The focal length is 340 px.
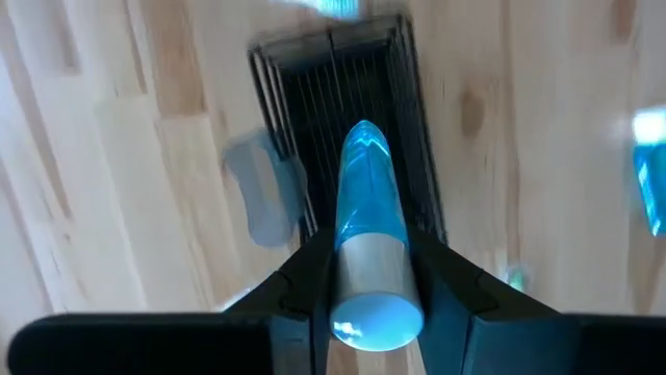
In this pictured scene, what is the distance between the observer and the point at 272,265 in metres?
0.28

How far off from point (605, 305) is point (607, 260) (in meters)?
0.04

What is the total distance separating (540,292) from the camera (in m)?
0.28

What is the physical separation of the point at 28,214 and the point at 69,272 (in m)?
0.06

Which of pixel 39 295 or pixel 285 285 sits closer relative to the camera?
pixel 285 285

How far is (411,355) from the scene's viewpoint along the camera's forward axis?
0.29m

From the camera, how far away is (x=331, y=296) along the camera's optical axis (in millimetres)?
79

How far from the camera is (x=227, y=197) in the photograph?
10.45 inches

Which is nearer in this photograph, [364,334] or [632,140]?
[364,334]

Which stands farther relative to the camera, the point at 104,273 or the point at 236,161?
the point at 104,273

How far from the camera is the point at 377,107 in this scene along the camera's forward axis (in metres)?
0.24

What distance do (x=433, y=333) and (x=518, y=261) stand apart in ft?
0.76

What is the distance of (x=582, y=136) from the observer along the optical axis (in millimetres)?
247

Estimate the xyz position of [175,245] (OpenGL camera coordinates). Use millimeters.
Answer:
(-131, -44, -275)

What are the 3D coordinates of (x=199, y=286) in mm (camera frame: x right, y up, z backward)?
(-115, -81, -282)

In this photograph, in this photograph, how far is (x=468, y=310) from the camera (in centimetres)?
6.1

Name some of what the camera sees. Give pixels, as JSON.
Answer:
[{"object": "clear blue bottle", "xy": [366, 229]}]

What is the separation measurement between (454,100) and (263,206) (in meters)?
0.16
